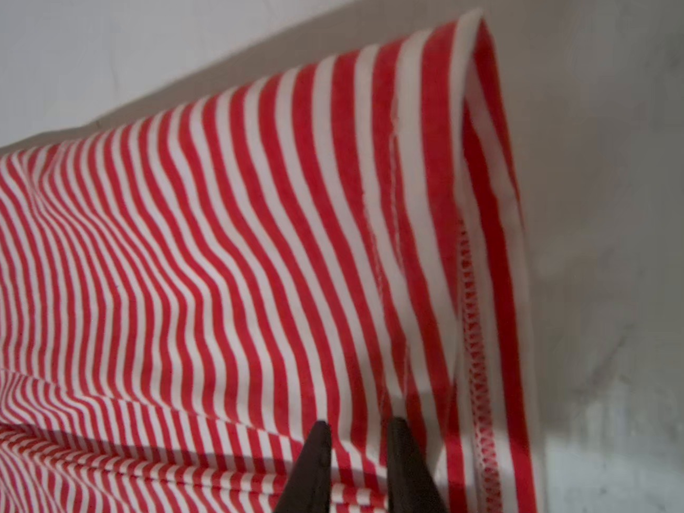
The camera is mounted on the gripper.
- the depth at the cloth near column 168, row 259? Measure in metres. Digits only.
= 0.121
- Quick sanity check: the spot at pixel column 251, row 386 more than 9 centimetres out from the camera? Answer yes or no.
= Yes.
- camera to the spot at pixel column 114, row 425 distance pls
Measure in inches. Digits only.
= 6.4
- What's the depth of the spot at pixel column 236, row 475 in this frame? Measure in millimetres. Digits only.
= 142
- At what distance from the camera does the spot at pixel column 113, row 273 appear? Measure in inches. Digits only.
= 5.3
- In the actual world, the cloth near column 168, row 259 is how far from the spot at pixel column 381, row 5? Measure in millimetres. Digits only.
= 98
